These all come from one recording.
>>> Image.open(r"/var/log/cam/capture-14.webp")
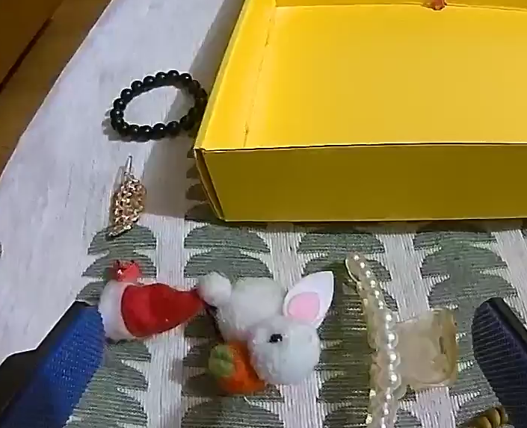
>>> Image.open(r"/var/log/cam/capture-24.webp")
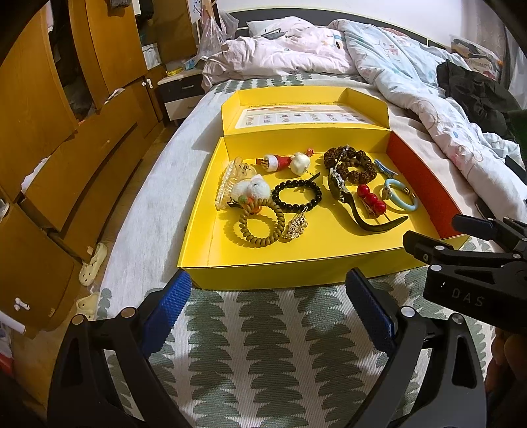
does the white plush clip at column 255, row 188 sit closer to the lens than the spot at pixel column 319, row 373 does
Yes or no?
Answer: No
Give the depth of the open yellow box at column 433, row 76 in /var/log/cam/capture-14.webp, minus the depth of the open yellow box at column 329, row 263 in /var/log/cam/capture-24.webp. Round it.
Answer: 14 centimeters
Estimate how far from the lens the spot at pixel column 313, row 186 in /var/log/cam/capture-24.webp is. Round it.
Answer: 29 centimeters
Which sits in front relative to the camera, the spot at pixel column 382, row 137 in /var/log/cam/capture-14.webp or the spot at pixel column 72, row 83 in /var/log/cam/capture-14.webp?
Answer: The spot at pixel column 382, row 137 in /var/log/cam/capture-14.webp
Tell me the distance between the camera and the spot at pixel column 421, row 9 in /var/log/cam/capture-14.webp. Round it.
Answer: 37 centimeters
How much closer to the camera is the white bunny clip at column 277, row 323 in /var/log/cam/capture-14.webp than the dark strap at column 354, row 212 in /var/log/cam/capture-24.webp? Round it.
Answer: 4 centimeters
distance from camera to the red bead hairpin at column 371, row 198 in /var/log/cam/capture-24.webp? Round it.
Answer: 24 centimeters
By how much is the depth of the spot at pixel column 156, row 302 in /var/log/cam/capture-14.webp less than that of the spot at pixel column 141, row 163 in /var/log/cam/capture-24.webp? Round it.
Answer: 98 centimeters
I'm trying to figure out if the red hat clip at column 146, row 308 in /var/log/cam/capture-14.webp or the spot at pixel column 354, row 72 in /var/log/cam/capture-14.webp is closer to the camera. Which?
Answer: The red hat clip at column 146, row 308 in /var/log/cam/capture-14.webp
